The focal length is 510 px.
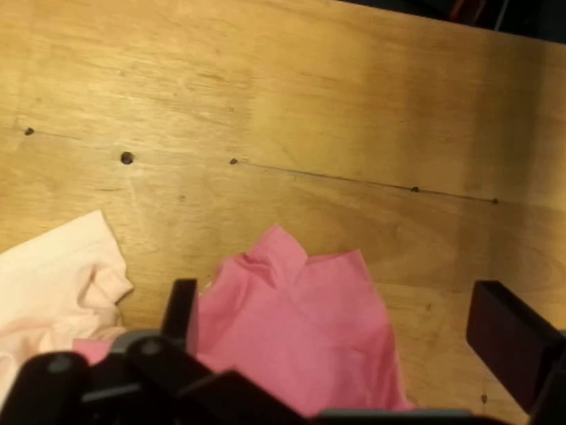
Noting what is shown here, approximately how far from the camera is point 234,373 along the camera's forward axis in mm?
98

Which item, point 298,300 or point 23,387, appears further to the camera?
point 298,300

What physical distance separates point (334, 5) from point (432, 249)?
207mm

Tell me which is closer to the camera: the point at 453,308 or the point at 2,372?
the point at 2,372

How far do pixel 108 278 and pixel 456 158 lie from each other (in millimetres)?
282

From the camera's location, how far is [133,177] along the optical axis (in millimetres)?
360

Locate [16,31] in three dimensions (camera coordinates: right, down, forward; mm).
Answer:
(-191, -130, 354)

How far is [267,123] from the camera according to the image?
387 mm

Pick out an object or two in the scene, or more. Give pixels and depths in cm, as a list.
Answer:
- peach shirt [30,295]: 32.5 cm
- pink shirt [296,328]: 33.1 cm

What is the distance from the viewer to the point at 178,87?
37.5 cm

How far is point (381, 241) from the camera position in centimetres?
39.4

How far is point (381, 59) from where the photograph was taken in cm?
41.5

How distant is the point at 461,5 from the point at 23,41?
457 millimetres

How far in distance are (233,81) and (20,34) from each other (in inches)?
6.18

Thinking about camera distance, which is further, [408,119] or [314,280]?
[408,119]

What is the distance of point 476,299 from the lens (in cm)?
16.1

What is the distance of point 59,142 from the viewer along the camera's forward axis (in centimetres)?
35.1

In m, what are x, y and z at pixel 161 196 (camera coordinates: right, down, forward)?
(-0.088, -0.012, 0.363)
